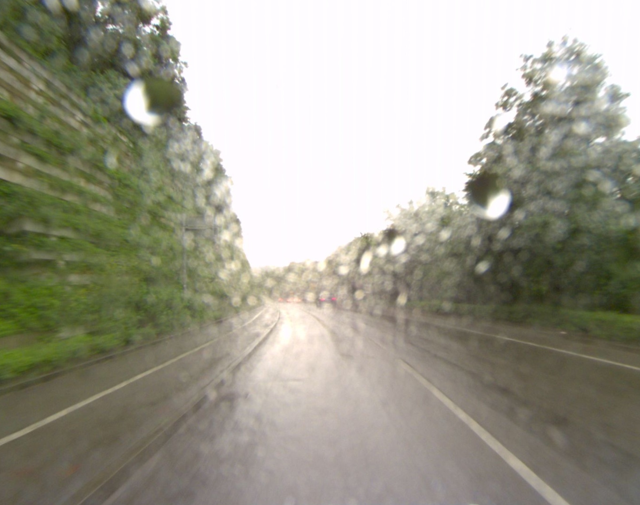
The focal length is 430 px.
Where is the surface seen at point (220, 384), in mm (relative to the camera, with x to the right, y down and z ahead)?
(-1701, 2271, 7200)

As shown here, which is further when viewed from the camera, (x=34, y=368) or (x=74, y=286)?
(x=74, y=286)

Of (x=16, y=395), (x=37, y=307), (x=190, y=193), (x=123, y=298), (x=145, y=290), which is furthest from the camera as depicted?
(x=190, y=193)

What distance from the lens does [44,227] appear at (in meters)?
9.88

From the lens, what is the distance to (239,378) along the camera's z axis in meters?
8.20

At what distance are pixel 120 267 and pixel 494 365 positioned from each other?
10.6 meters

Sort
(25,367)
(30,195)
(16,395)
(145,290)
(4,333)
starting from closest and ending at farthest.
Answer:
(16,395) < (25,367) < (4,333) < (30,195) < (145,290)

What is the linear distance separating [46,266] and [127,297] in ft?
8.26

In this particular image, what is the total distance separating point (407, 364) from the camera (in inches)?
344

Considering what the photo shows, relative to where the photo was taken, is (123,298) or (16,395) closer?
(16,395)

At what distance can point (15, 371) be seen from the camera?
6519 mm

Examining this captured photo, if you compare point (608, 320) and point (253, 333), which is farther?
point (253, 333)

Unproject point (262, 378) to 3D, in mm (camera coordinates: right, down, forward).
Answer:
(-1115, 2459, 8156)

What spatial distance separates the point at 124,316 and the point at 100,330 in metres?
1.69

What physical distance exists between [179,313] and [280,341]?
149 inches

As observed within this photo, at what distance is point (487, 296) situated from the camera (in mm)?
18090

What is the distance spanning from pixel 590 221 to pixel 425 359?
5874mm

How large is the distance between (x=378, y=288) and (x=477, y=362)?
1151 inches

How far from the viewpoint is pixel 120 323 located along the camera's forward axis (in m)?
10.4

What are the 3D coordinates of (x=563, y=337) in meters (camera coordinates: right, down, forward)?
(6.22, 2.19, 10.65)

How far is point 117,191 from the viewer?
1570 cm

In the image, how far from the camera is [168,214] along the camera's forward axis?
22490 mm

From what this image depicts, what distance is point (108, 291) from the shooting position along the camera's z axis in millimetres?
11793
